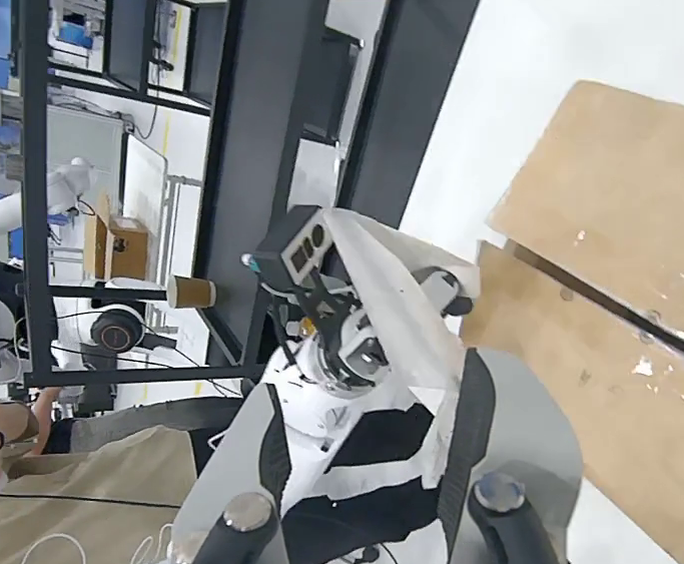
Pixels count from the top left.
The vector from the surface at 572,144 to the surface at 589,223 has a length of 6.7 centimeters.
Comparing how far the surface at 589,223 and the surface at 391,123 are from the camera, the nearer is the surface at 589,223.
Between the surface at 457,474 and the surface at 49,522, the one lying at greater depth is the surface at 49,522.
As far as I can tell, the surface at 483,227 is 64.5 centimeters from the camera.
